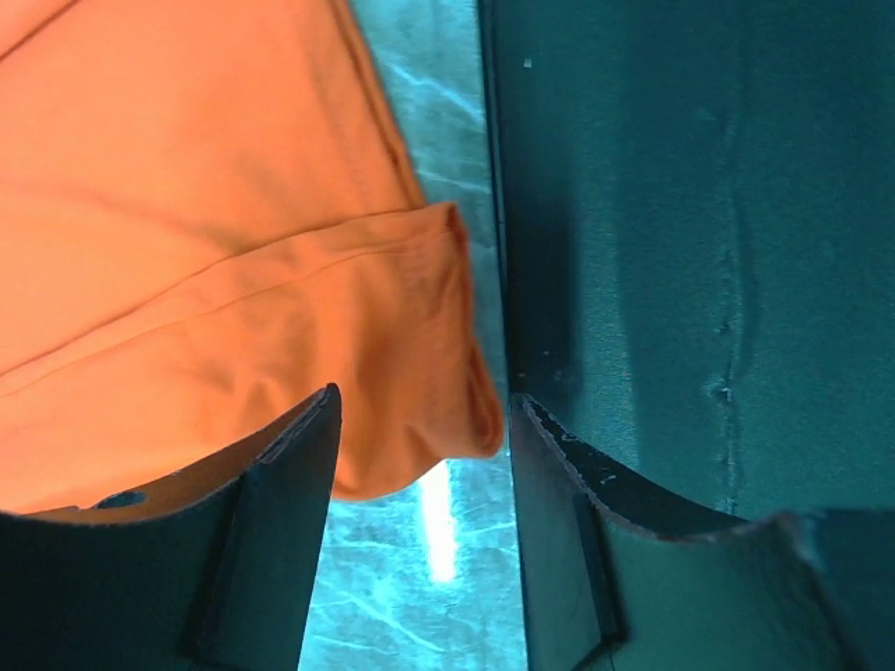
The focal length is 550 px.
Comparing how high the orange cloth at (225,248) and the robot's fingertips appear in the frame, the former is higher.
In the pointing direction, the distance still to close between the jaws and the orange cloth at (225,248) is 5.8 centimeters.
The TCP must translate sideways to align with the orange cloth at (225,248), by 6.8 centimeters left.
